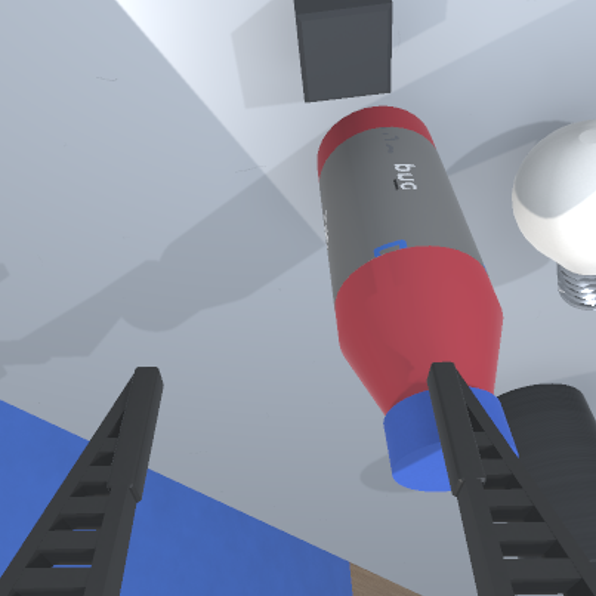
range offset the mug at pixel column 580, row 479 behind the bulb at pixel column 595, row 204 (cm)	14.0
the cube at pixel column 343, row 37 ↔ the mug at pixel column 580, row 479 distance (cm)	28.7
sensor-to-point at column 200, row 417 distance (cm)	36.9
nearer to lens (the cube at pixel column 343, row 37 / the point at column 93, row 221)	cube at pixel column 343, row 37
camera depth of the bottle at pixel column 405, row 281 (cm)	13.9
deeper of the point at column 300, row 234 and the point at column 552, row 27	point at column 300, row 234
measured depth of the point at column 113, row 68 (cm)	18.1
